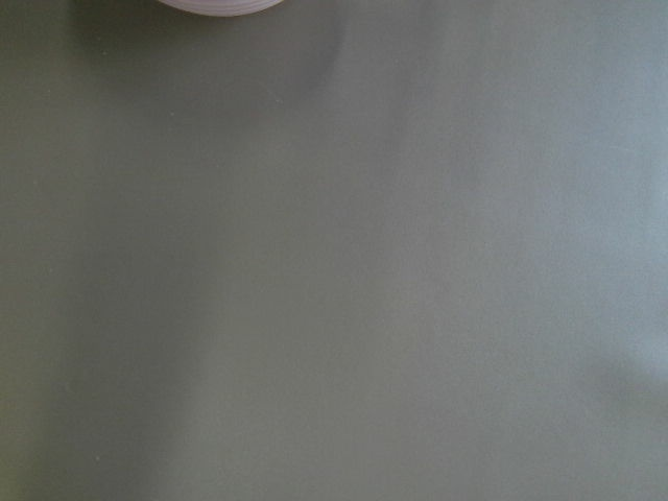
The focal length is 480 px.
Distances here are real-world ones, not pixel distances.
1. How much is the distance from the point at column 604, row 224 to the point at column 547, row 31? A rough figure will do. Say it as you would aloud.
six inches
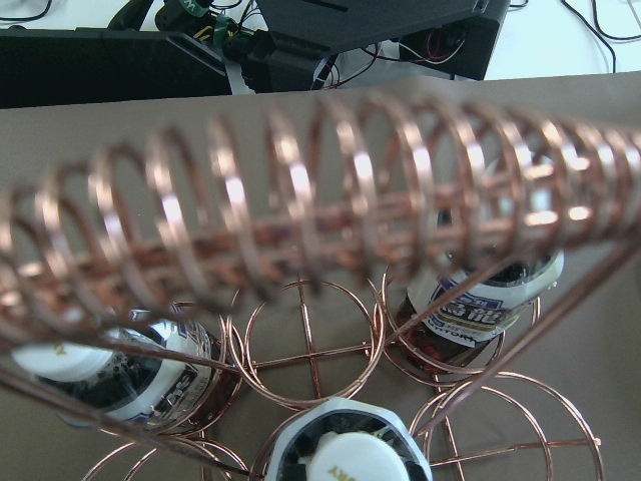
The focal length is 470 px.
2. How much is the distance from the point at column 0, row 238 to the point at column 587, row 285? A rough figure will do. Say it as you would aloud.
five inches
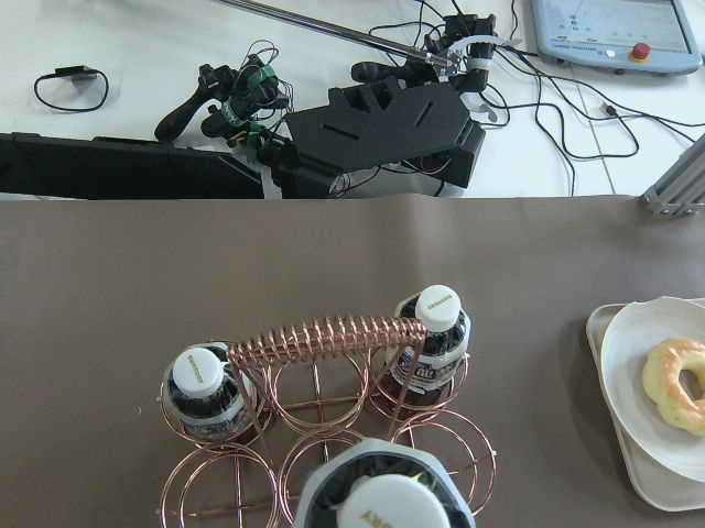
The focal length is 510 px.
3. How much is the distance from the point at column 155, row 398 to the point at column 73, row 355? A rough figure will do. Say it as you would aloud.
four inches
